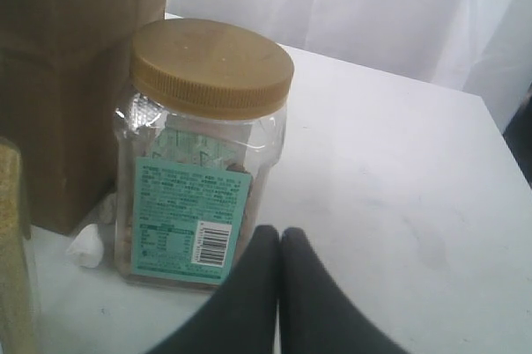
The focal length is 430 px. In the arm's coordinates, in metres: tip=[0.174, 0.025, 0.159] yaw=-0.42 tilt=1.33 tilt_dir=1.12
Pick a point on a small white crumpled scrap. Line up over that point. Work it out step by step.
Small white crumpled scrap: pixel (89, 246)
Spot straight below the gripper: below the image
Offset right in the image ≈ -0.104 m
Offset up in the image ≈ 0.121 m
Image right, in the arm's axes = (cos(yaw), sin(yaw)) = (cos(-0.42), sin(-0.42)) = (0.913, -0.408)
Image up, in the arm's axes = (-sin(yaw), cos(yaw)) = (0.408, 0.913)
Move = offset right × image right + offset up × image up = -0.104 × (0.913, -0.408) + 0.121 × (0.408, 0.913) = (-0.046, 0.153) m
Goal = tip + move = (0.174, 0.025) + (-0.046, 0.153) = (0.128, 0.178) m
Distance to move = √((-0.046)² + 0.153²) = 0.160 m
Lined up to begin with (within 0.02 m)? 0.160 ≥ 0.02, so no
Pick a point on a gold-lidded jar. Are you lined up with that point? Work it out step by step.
Gold-lidded jar: pixel (203, 145)
Spot straight below the gripper: below the image
Offset right in the image ≈ -0.033 m
Offset up in the image ≈ 0.111 m
Image right, in the arm's axes = (cos(yaw), sin(yaw)) = (cos(-0.42), sin(-0.42)) = (0.913, -0.408)
Image up, in the arm's axes = (-sin(yaw), cos(yaw)) = (0.408, 0.913)
Move = offset right × image right + offset up × image up = -0.033 × (0.913, -0.408) + 0.111 × (0.408, 0.913) = (0.015, 0.115) m
Goal = tip + move = (0.174, 0.025) + (0.015, 0.115) = (0.189, 0.140) m
Distance to move = √(0.015² + 0.115²) = 0.116 m
Lined up (within 0.02 m)? 0.116 ≥ 0.02, so no
